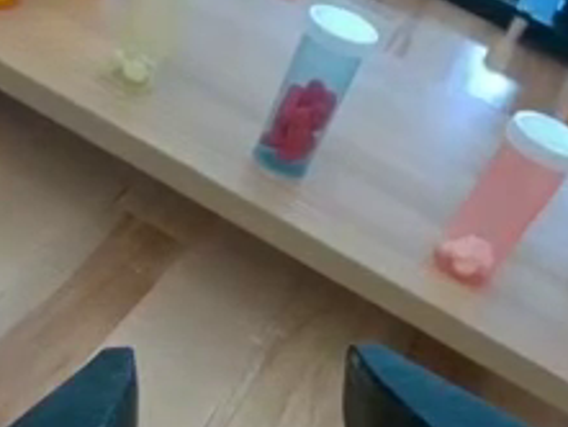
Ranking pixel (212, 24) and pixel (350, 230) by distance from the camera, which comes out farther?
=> Pixel (212, 24)
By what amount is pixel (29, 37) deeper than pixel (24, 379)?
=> 76 mm
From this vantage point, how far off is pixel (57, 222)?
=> 322 mm
